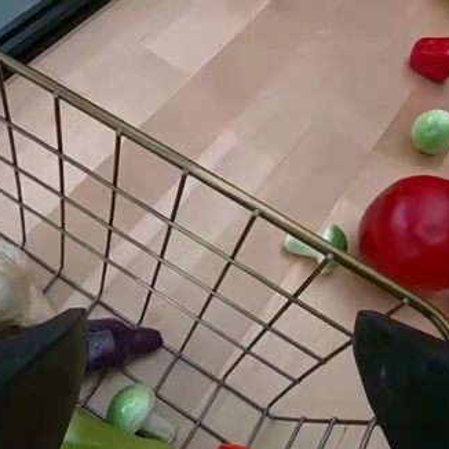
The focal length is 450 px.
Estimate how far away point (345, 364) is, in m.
0.261
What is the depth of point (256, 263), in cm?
28.2
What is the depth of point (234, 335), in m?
0.262
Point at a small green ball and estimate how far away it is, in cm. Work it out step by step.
Pixel: (434, 128)
Edge pixels: (435, 109), (435, 153)
Size in pixels = 153 − 109 = 44 px
Actual size ≈ 3.1 cm
Distance from the camera = focal length × actual size / size in pixels = 450 × 3.1 / 44 = 31.7 cm
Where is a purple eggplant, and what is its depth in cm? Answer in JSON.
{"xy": [119, 342], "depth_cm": 22.7}
